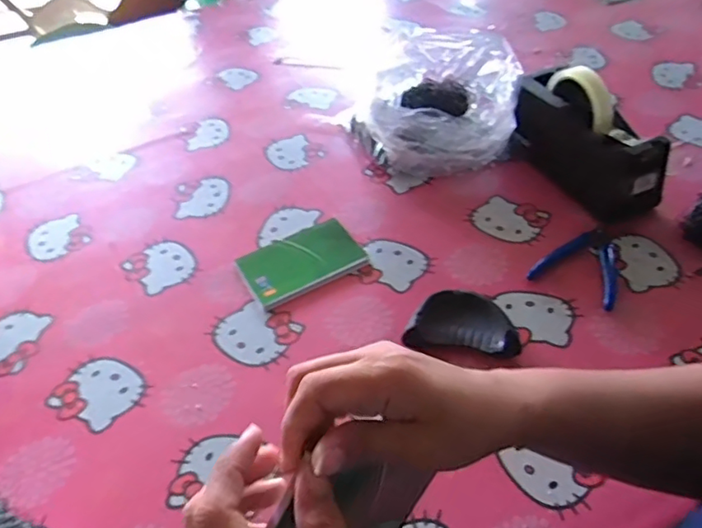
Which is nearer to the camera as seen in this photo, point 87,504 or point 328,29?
point 87,504

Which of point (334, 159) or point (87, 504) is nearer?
point (87, 504)

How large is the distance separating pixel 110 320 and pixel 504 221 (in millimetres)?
449

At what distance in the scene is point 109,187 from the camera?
77.7 centimetres

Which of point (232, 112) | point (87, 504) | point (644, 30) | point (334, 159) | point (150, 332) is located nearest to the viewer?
point (87, 504)

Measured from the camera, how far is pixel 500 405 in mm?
287

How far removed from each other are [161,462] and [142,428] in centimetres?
4.2

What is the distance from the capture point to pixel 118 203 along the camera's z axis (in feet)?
2.47

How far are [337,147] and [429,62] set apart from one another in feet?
0.54

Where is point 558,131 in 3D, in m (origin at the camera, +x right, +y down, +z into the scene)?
(0.244, -0.155, 0.685)

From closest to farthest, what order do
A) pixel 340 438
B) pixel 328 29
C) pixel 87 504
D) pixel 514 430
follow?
pixel 340 438 → pixel 514 430 → pixel 87 504 → pixel 328 29

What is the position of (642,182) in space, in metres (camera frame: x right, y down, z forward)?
(0.315, -0.088, 0.630)

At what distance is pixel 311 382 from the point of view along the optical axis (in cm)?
26.7

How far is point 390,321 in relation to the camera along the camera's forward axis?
59.2cm

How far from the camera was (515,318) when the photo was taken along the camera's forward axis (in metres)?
0.58

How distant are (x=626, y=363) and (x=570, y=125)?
28.2 centimetres

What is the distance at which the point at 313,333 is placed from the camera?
1.912 feet

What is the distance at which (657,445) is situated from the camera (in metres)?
0.34

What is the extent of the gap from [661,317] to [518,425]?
1.137 ft

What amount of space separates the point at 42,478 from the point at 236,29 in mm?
873

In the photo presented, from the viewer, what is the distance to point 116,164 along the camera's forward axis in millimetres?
822

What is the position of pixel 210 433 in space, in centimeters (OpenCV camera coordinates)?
(-12.4, 14.9, 51.4)

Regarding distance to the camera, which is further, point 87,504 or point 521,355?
point 521,355
